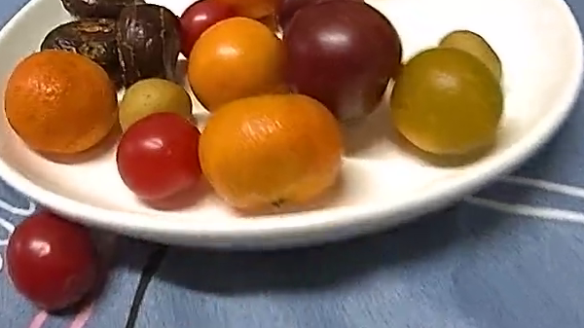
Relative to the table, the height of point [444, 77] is 0.037 meters.
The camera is 0.146 meters above the table.
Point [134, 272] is 0.000 meters above the table.
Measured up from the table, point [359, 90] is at 0.034 meters.
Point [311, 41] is 0.047 meters above the table.
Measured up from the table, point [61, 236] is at 0.021 meters.
